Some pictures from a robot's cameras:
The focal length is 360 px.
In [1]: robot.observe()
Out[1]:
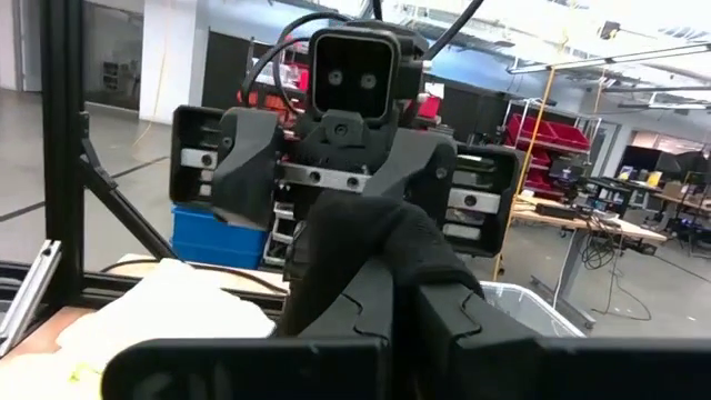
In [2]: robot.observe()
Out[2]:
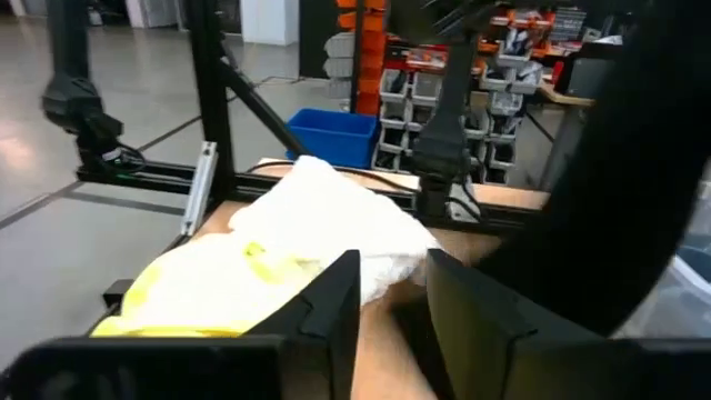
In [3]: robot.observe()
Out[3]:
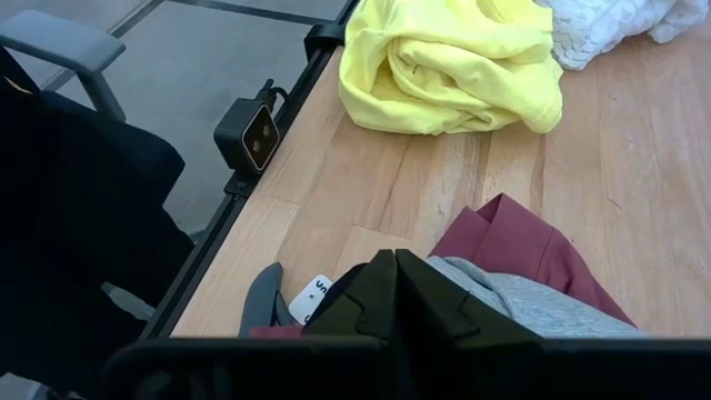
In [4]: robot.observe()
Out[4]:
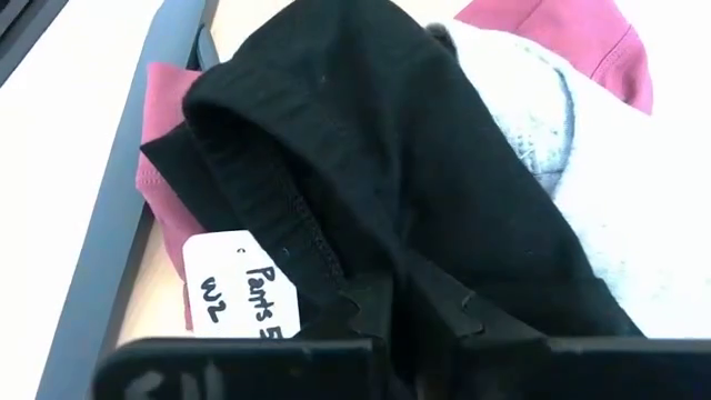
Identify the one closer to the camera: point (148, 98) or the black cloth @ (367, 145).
The black cloth @ (367, 145)
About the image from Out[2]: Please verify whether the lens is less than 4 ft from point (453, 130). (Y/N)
Y
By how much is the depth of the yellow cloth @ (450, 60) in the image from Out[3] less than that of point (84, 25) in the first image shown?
0.6 ft
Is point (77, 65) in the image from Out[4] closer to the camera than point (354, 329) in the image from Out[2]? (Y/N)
N
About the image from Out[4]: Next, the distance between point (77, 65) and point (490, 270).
0.6 ft
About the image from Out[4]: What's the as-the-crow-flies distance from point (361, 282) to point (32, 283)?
0.5 ft
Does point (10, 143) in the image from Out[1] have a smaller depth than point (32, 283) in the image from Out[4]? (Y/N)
N
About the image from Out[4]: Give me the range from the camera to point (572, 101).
0.4 ft
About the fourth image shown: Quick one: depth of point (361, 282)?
0.3 ft
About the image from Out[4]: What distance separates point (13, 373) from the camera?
0.5 ft
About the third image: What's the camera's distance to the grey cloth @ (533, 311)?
0.6 ft
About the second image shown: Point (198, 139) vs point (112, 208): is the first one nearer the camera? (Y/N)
N
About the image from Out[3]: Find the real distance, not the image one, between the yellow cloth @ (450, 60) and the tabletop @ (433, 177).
0.3 ft
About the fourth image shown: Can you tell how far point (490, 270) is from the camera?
0.3 ft
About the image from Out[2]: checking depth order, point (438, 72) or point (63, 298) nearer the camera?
Point (63, 298)
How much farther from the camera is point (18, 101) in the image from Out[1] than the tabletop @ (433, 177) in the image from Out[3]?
16.4 ft
